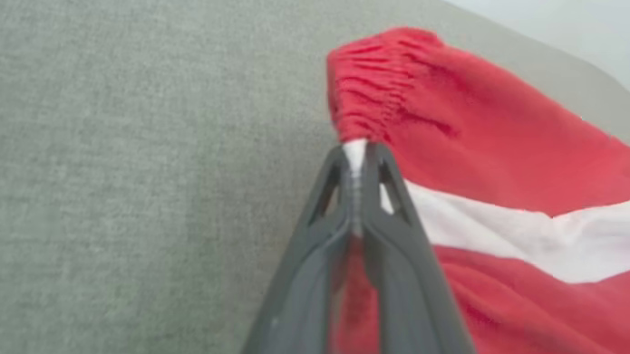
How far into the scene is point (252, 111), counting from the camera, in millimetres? Approx. 208 millimetres.
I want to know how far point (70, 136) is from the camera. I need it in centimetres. Approx. 16.3 centimetres.
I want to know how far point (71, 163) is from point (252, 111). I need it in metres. Approx. 0.079 metres.
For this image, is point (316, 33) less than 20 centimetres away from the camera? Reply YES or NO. NO.
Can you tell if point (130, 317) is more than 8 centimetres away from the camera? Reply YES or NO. YES.
